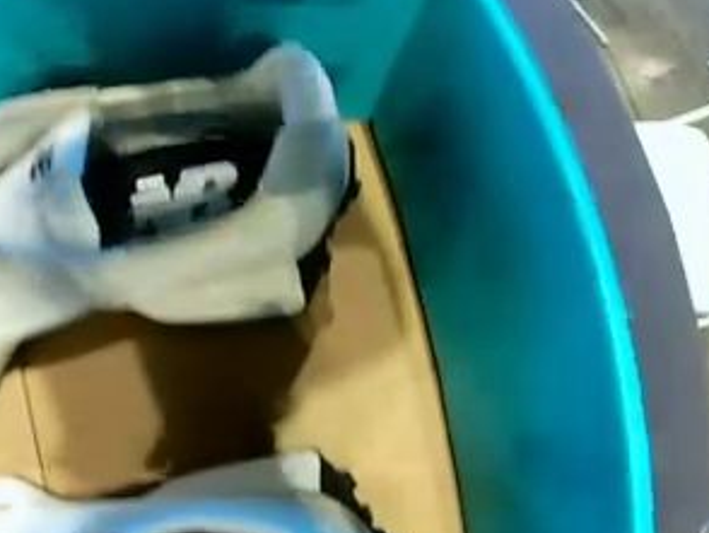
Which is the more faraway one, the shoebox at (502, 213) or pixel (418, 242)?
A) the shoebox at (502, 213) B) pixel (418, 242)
B) pixel (418, 242)
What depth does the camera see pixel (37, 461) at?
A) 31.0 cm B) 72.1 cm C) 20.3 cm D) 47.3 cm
C) 20.3 cm
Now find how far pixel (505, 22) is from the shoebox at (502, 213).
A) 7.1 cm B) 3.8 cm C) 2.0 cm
A) 7.1 cm
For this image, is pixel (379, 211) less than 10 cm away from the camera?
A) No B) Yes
A) No
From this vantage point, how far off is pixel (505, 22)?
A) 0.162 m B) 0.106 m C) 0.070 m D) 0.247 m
A) 0.162 m
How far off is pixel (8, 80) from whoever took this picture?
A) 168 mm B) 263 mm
A) 168 mm
